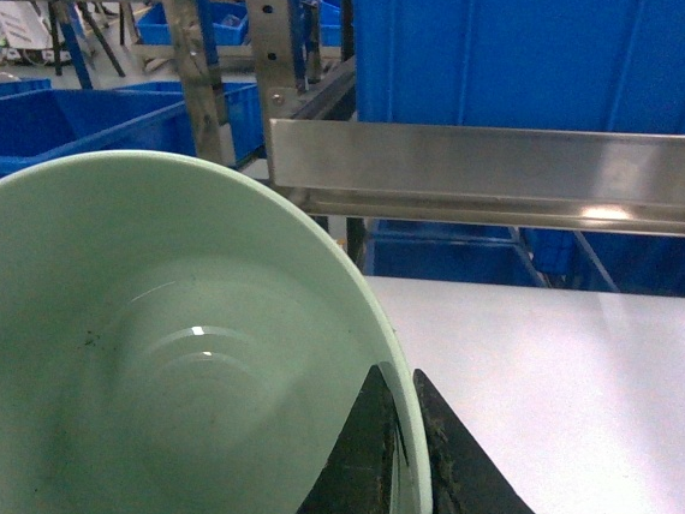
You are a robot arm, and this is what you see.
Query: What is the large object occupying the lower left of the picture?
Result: A pale green bowl
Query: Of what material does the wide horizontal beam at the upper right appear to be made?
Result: Metal, likely steel
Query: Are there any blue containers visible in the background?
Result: Yes
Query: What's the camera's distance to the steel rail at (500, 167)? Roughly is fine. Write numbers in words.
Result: Four hundred sixty-six millimetres
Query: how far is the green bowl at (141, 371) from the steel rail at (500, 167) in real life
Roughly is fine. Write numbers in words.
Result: Four hundred sixteen millimetres
